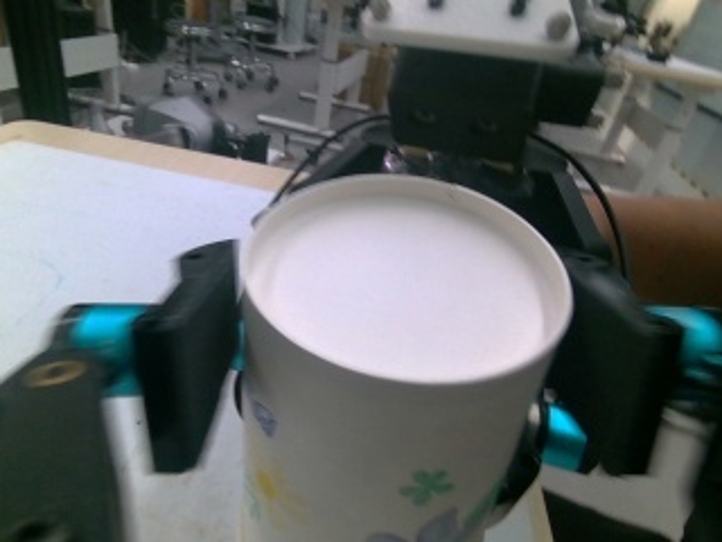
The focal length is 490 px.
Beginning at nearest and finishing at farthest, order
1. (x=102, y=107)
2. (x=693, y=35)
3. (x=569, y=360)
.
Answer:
(x=569, y=360) → (x=102, y=107) → (x=693, y=35)

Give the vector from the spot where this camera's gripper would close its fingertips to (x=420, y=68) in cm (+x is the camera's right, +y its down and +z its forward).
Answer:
(1.2, -6.3, 2.2)

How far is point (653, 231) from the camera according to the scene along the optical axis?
256 millimetres

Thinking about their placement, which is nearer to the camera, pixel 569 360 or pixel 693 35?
pixel 569 360

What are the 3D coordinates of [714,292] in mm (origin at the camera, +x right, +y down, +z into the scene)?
(185, 11, 264)

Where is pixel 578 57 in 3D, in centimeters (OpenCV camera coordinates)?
(6.0, -5.9, 13.7)

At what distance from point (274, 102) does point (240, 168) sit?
2724mm

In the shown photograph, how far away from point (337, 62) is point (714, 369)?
106.14 inches

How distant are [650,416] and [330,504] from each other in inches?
1.99

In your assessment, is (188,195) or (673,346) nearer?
(673,346)

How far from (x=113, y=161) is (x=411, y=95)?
17.91 inches

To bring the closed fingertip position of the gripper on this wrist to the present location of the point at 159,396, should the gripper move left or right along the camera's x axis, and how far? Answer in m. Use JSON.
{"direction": "left", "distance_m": 0.035}

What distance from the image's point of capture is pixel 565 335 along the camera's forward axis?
0.092m

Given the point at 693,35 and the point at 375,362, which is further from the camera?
the point at 693,35

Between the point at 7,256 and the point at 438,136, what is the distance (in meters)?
0.332

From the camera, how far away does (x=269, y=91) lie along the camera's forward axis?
332.5 centimetres

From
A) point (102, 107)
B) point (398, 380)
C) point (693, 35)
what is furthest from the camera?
point (693, 35)

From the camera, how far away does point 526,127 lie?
14.0 cm

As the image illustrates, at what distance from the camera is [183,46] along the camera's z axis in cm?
347.5

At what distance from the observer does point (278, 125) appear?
2.603m

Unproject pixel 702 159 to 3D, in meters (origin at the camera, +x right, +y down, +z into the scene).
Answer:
(2.330, -0.763, 3.428)

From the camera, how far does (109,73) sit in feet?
7.968

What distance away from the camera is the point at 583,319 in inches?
3.42

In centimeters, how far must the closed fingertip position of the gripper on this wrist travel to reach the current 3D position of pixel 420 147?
6.6

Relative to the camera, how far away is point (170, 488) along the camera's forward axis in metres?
0.216

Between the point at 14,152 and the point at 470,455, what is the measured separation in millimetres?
565

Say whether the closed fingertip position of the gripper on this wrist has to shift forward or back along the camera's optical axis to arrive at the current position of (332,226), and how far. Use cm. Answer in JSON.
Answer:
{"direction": "back", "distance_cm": 2.2}
